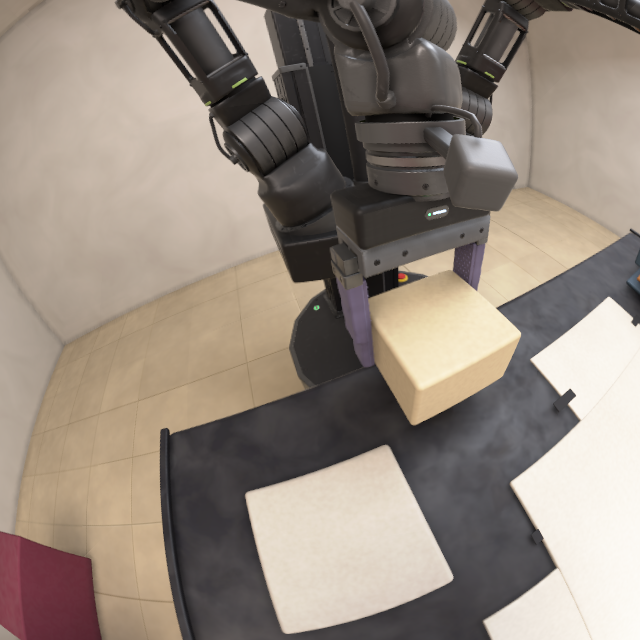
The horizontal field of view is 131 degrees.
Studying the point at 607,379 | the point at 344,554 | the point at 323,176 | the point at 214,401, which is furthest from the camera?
the point at 214,401

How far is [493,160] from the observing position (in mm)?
78

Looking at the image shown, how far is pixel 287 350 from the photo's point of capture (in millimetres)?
1169

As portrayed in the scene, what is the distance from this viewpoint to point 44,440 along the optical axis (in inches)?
38.68

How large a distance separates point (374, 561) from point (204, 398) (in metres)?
1.06

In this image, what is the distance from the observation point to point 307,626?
0.389 ft

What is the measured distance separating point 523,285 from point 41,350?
3.20 metres

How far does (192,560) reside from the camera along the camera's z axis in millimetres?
172

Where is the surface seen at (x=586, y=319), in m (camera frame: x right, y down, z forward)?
(0.368, -0.001, 0.262)

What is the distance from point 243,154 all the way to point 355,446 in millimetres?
391

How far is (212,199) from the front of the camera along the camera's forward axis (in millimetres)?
1495

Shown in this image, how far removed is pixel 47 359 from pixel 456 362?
2.55m

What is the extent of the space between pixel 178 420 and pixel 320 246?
0.97 metres

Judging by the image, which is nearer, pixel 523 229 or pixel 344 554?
pixel 344 554

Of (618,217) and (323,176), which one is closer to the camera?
(323,176)

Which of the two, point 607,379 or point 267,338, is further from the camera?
point 267,338

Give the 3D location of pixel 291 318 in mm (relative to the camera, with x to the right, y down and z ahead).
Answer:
(-134, -7, 1312)

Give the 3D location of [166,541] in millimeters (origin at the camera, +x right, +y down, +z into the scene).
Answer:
(-148, 213, 180)

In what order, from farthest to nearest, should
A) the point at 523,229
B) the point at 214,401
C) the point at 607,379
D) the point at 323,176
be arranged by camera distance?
the point at 523,229 → the point at 214,401 → the point at 323,176 → the point at 607,379

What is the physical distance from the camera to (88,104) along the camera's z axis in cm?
83.4

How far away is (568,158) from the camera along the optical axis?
145.5cm

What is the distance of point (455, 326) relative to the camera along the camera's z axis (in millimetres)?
194

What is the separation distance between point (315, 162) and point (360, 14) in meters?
0.33
